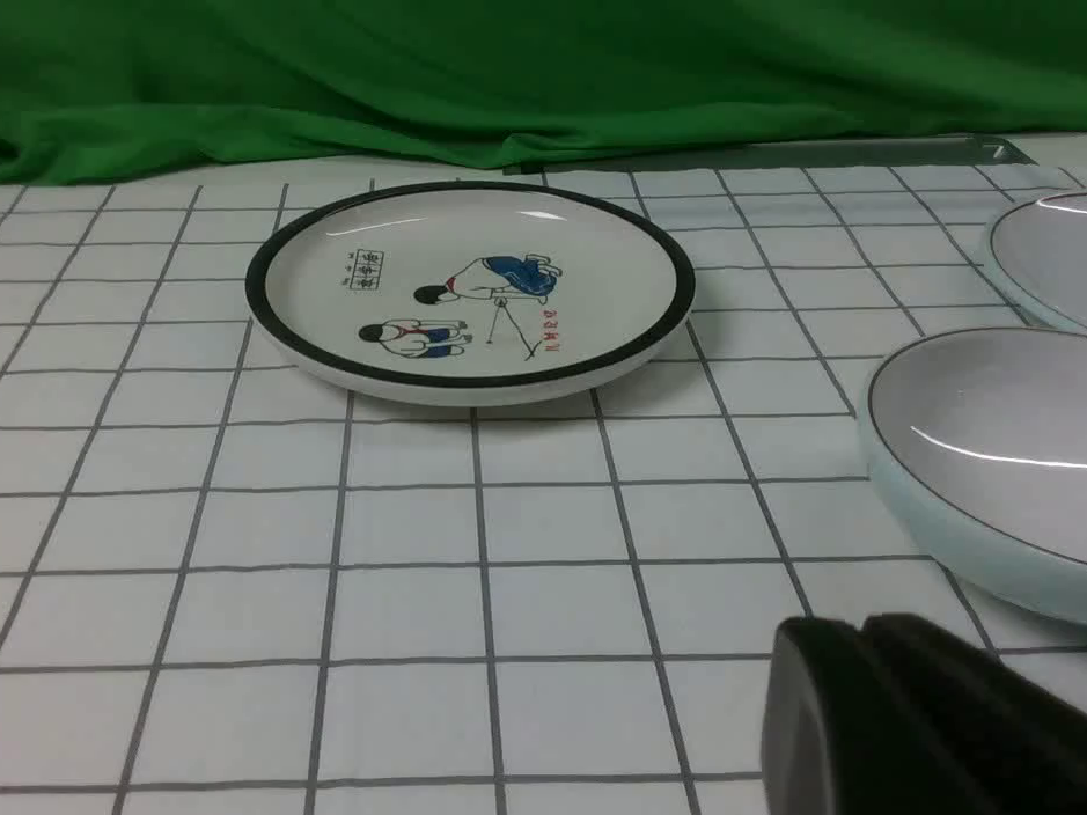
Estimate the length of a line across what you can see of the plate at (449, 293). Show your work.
Actual size ~ 18.5 cm
Opposite edges: (247, 294), (693, 294)
Apparent size = 693 - 247 = 446 px
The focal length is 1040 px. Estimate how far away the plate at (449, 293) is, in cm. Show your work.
Distance from the camera = focal length * actual size / apparent size = 1040 * 18.5 / 446 = 43.1 cm
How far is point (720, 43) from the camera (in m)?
0.595
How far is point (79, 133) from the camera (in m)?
0.594
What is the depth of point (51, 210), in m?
0.567
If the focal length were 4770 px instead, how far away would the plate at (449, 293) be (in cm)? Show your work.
Distance from the camera = focal length * actual size / apparent size = 4770 * 18.5 / 446 = 197.9 cm
